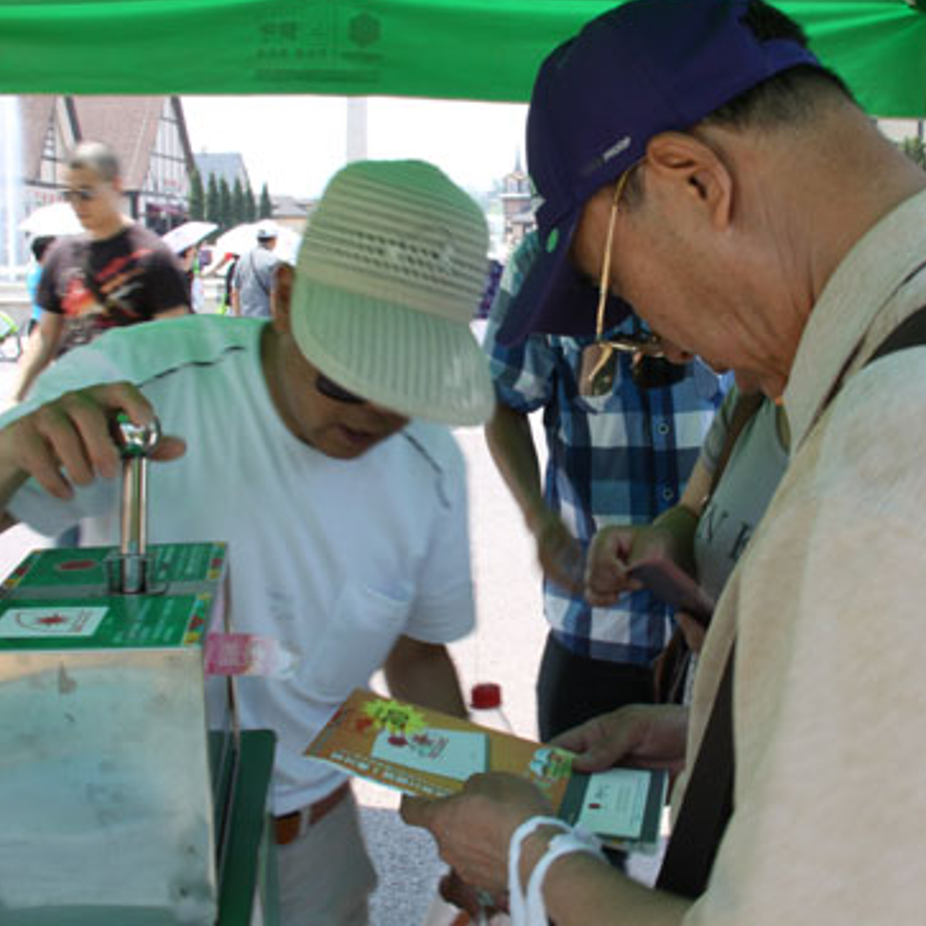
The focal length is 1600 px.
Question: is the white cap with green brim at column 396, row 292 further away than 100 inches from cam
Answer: No

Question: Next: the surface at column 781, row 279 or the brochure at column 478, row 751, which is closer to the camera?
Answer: The surface at column 781, row 279

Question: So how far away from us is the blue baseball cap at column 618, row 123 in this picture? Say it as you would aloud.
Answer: Forty inches

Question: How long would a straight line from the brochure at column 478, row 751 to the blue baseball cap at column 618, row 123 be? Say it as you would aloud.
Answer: Twenty-one inches

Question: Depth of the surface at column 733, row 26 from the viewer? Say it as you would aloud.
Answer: Thirty-nine inches

